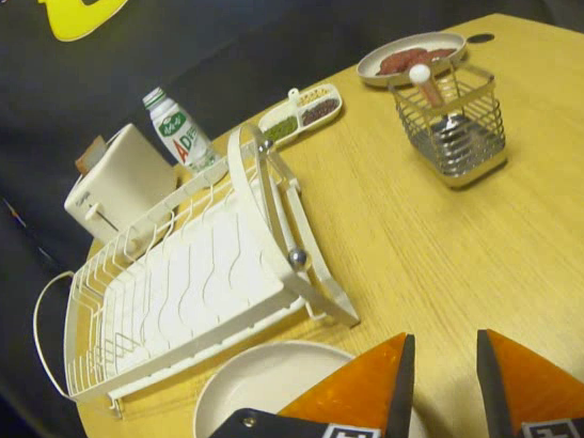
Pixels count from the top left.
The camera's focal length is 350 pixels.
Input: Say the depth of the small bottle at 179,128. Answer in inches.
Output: ~19.5 inches.
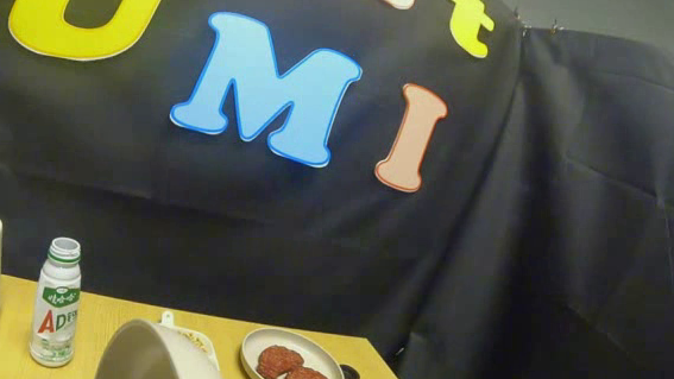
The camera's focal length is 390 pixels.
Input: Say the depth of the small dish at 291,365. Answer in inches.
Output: ~22.0 inches.
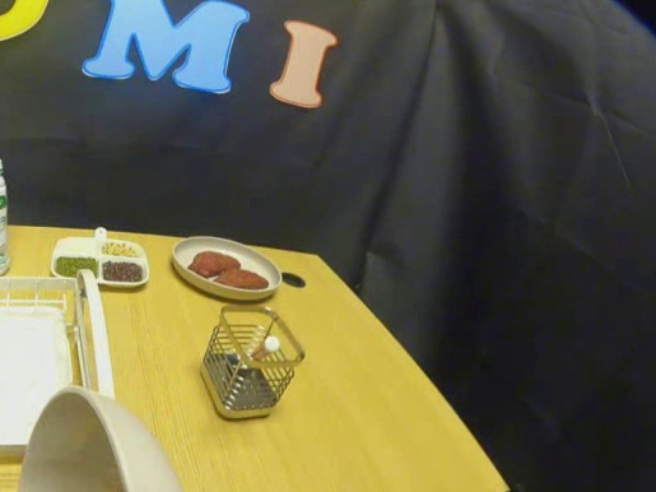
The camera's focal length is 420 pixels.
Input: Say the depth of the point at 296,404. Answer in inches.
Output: ~17.6 inches.
